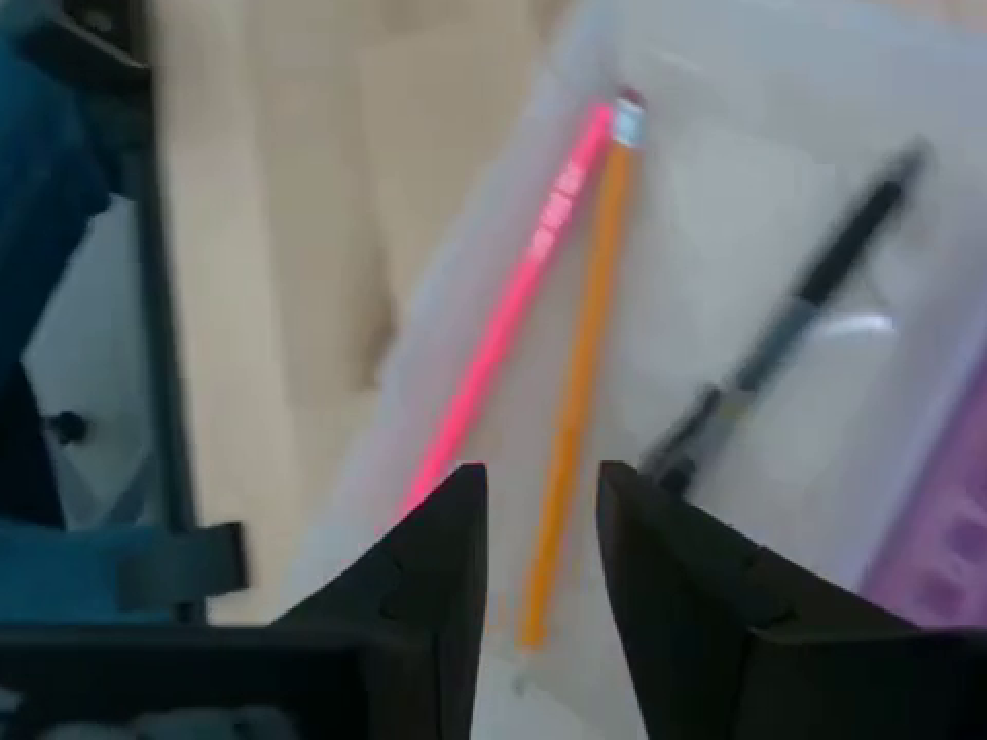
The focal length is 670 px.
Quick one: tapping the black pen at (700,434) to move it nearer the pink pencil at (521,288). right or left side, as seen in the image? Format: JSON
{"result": "right"}
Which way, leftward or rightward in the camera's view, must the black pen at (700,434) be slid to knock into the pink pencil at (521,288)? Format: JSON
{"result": "leftward"}
